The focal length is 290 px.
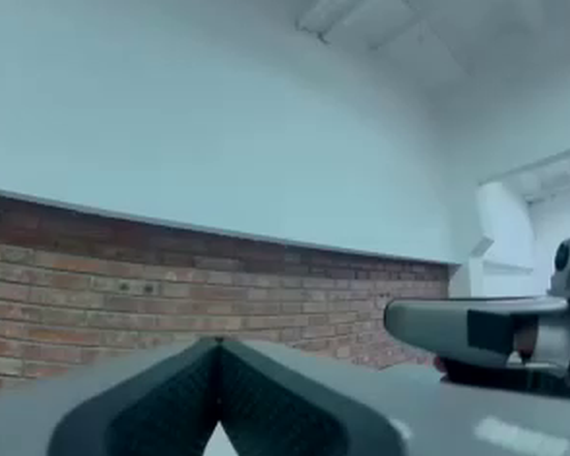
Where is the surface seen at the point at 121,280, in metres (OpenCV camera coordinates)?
(-0.521, 0.181, 0.844)

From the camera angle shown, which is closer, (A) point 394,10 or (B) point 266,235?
(B) point 266,235

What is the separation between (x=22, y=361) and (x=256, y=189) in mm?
973

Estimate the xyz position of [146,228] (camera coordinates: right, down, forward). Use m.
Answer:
(-0.472, 0.005, 0.926)

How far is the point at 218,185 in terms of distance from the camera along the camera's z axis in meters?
0.976

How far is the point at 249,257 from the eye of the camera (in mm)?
1183

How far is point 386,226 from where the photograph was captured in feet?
5.270

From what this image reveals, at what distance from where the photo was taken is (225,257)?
111.3 centimetres

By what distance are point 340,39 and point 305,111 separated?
0.850m

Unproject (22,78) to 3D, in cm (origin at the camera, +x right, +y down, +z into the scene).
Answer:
(-76.3, -44.4, 57.7)

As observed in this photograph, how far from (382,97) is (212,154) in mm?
1478

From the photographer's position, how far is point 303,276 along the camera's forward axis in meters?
1.359

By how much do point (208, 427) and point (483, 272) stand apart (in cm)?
281.5

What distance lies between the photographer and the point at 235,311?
3.614ft

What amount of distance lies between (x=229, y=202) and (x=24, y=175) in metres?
0.652

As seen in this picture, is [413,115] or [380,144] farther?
[413,115]

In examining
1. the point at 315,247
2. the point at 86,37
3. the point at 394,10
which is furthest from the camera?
the point at 394,10

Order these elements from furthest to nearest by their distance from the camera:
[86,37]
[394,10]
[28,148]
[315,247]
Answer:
1. [394,10]
2. [315,247]
3. [86,37]
4. [28,148]

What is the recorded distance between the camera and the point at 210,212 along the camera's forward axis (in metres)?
0.940

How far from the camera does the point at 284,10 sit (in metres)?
1.435

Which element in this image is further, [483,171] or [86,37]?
[483,171]

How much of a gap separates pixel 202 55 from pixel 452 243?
216.7 cm

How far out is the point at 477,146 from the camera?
7.421 ft
